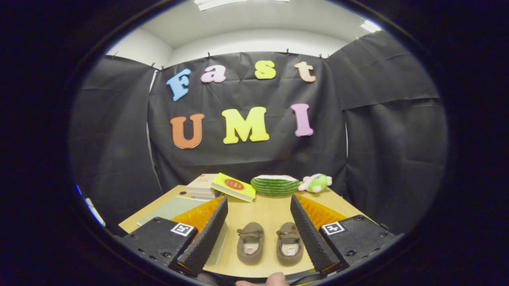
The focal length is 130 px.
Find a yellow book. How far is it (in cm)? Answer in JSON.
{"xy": [227, 185], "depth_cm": 72.8}
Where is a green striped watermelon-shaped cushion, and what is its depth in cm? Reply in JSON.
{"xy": [271, 185], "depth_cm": 74.2}
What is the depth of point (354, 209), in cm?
44.2
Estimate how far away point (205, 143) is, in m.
1.035
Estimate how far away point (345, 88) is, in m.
0.953
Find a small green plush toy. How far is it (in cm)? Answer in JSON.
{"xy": [317, 182], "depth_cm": 71.9}
